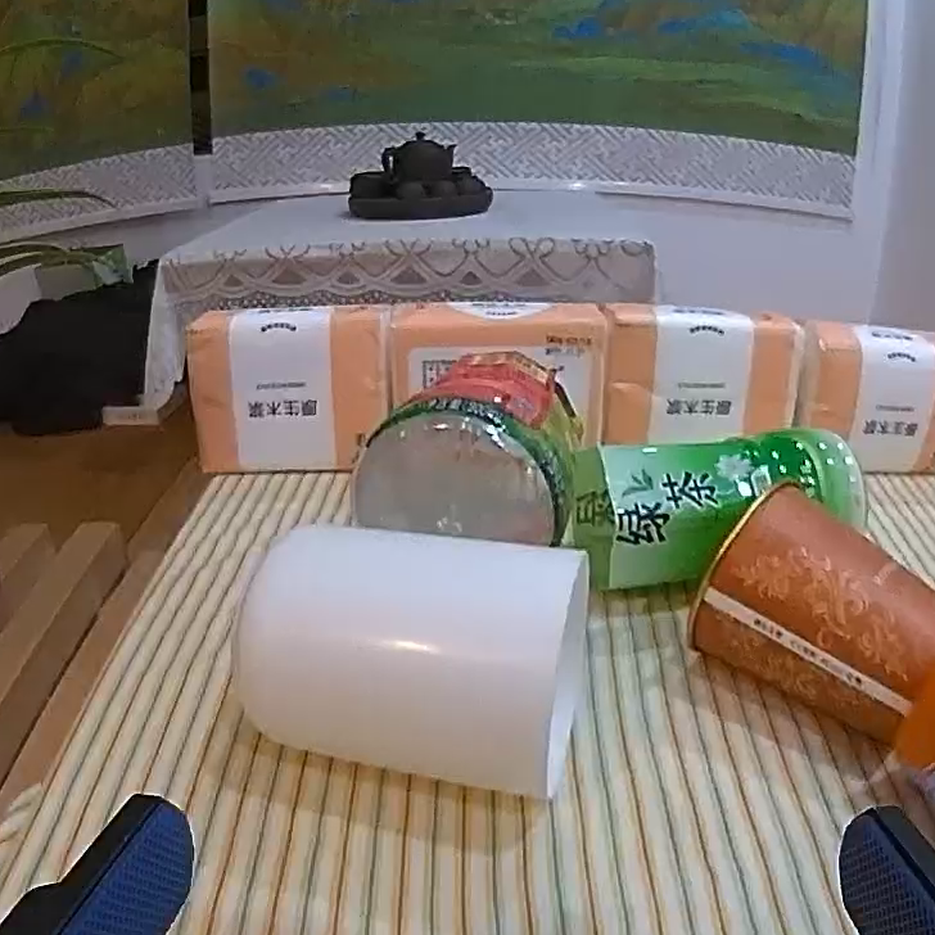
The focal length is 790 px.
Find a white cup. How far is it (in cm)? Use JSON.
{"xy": [382, 647], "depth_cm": 20.7}
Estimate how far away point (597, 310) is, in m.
0.411
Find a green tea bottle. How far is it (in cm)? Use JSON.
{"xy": [653, 514], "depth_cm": 29.8}
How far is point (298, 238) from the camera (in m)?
1.052
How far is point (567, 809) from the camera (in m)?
0.236
